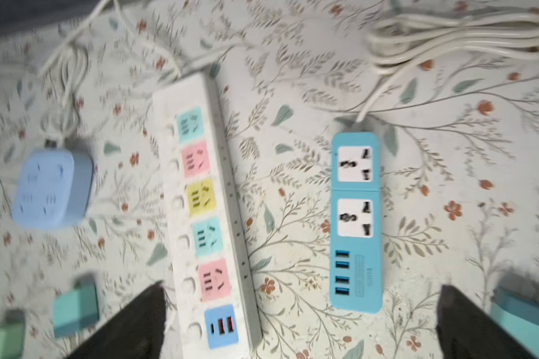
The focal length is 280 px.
Swinging the camera right or left: which one points it more away from the teal socket block at (531, 323)?
Answer:
Left.
If the gripper ignored the item closer to the image's top edge, which of the pale blue socket block at (54, 182) or the blue power strip at (356, 273) would it pick?
Answer:
The blue power strip.
Sweeping the gripper from the image's left edge toward its right edge, which object does it meet first, the pale blue socket block at (54, 182) or the teal socket block at (531, 323)?
Answer:
The pale blue socket block.
If the image were wrongly displayed as its mirror image, which way would one look from the blue power strip at (356, 273) to find the pale blue socket block at (54, 182), right or left?
Answer:
Right.
Measured horizontally, which is nearer the right border of the photo: the white power strip at (218, 314) or the blue power strip at (356, 273)?
Answer:
The blue power strip.
